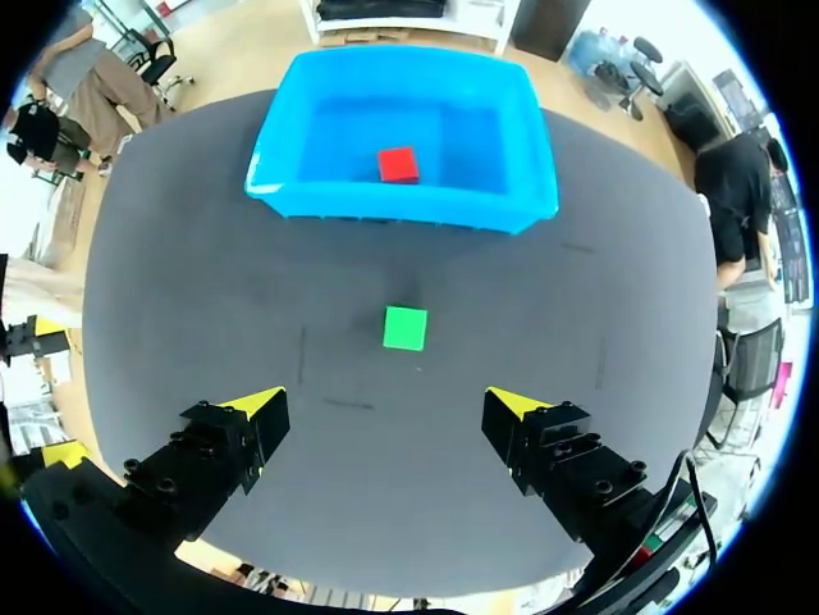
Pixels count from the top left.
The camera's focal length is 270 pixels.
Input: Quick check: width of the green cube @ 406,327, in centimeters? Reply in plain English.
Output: A grasp on the green cube @ 406,327 requires a jaw opening of about 3.2 cm.
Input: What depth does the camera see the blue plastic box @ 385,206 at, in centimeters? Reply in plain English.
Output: The estimated depth of the blue plastic box @ 385,206 from the camera is 19.7 cm.
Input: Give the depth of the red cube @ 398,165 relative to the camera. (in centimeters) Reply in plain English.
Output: The estimated depth of the red cube @ 398,165 from the camera is 20.1 cm.
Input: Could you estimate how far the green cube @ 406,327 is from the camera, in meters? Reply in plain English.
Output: The distance between the lens and the green cube @ 406,327 is 0.198 m.
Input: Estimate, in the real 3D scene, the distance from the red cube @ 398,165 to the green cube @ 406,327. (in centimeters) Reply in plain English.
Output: The straight-line distance between the red cube @ 398,165 and the green cube @ 406,327 is 12.9 cm.
